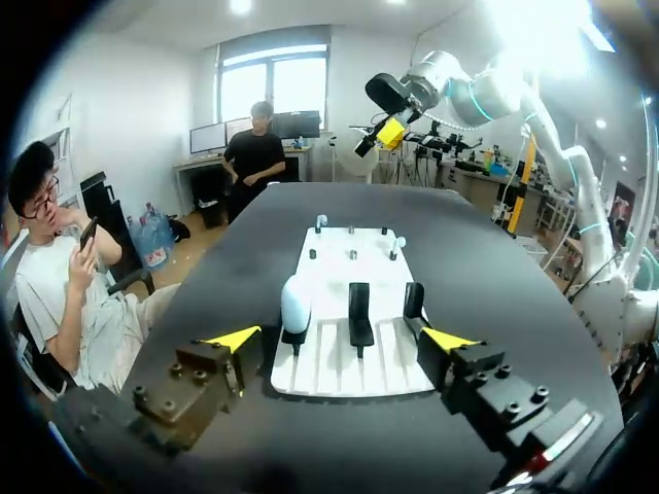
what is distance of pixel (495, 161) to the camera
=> 1.879 m
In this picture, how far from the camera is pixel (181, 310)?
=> 0.224 m
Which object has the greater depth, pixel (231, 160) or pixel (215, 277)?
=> pixel (231, 160)
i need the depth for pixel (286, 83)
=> 2.130 m
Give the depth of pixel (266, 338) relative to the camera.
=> 0.206 m
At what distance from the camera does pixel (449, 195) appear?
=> 0.672 m
